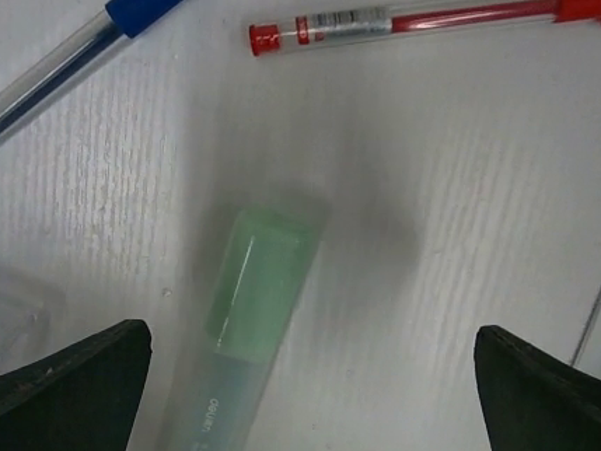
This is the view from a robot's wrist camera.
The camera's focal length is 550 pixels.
Find the depth of the red pen at column 503, row 9.
Options: 148 mm | 80 mm
148 mm
Find the depth of point column 58, row 362.
Options: 43 mm | 176 mm | 69 mm | 110 mm
110 mm
Find the depth of point column 433, row 290.
Options: 176 mm | 103 mm
176 mm
Find the depth of the green highlighter at column 237, row 348.
Options: 176 mm | 89 mm | 45 mm
176 mm
Find the depth of point column 122, row 185.
Options: 237 mm | 114 mm | 164 mm
164 mm
Find the depth of point column 163, row 265.
Options: 85 mm | 172 mm
172 mm
Camera-to-point column 485, row 335 range?
Options: 137 mm | 79 mm | 26 mm | 45 mm
137 mm
